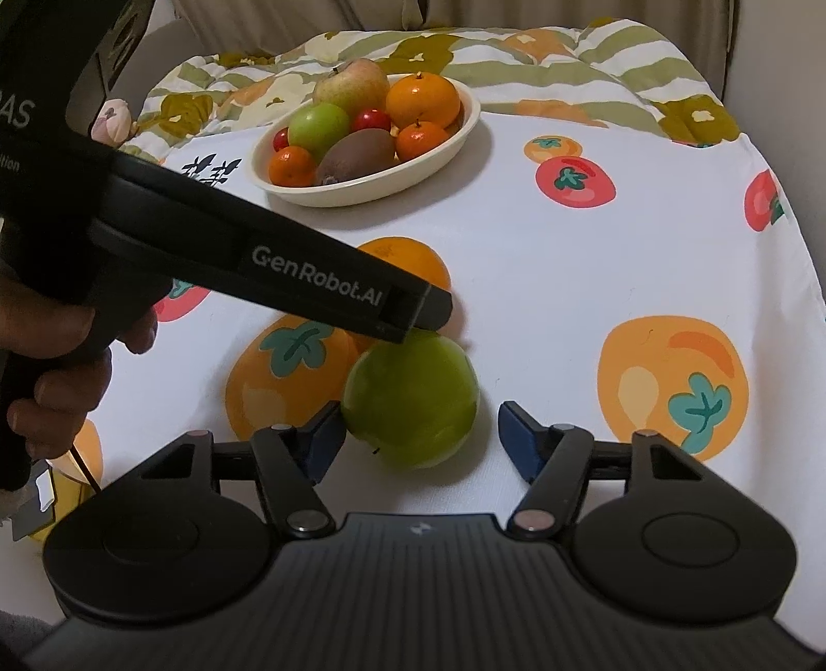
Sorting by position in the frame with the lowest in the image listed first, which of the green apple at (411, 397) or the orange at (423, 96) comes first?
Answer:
the green apple
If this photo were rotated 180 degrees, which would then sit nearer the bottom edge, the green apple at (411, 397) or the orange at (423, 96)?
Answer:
the orange
